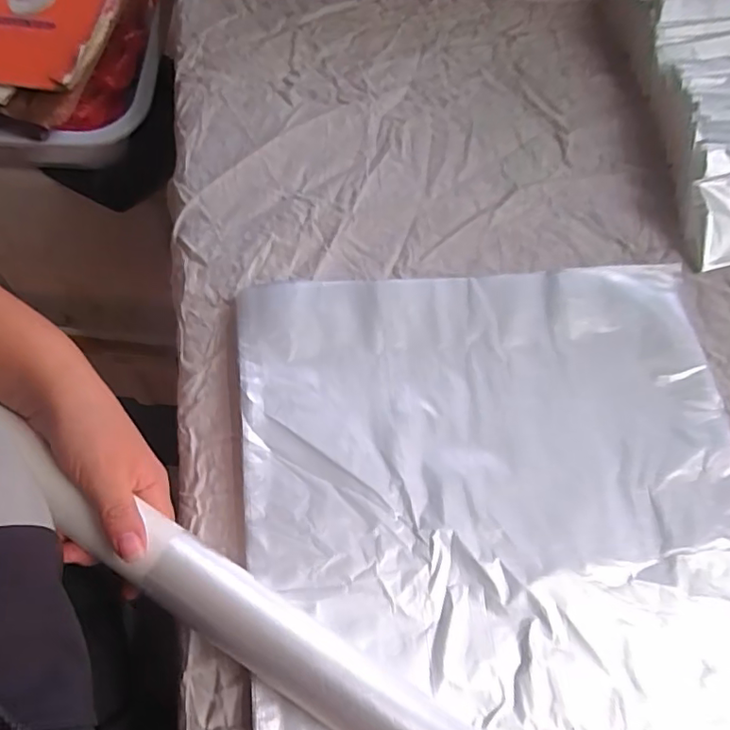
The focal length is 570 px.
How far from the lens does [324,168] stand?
18.34 inches

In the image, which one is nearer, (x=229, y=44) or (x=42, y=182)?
(x=229, y=44)

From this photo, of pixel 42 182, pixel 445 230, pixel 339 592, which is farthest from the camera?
pixel 42 182

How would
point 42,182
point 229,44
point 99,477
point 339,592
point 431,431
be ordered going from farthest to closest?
point 42,182
point 229,44
point 431,431
point 339,592
point 99,477

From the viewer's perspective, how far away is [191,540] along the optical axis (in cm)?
28.9

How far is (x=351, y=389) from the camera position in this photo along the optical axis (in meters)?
0.379

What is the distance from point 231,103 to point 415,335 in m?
0.259

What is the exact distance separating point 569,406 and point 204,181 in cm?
31.3

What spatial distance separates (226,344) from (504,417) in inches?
7.55

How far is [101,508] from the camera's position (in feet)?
0.865

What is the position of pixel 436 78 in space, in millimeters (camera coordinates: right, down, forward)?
(53, -238, 525)

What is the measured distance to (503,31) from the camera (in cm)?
56.8

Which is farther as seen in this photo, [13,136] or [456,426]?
[13,136]

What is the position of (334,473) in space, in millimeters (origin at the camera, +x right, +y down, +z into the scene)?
(-21, 69, 349)

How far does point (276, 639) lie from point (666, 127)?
488 mm

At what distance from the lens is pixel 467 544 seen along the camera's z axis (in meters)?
0.345

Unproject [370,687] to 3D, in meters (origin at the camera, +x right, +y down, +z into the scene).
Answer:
(0.002, 0.163, 0.276)

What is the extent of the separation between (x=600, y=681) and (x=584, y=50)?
0.509 m

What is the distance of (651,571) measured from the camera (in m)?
0.357

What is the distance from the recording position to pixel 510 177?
0.492m

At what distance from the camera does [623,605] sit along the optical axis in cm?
34.4

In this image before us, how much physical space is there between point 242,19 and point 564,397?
0.428 metres

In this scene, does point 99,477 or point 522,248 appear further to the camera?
point 522,248
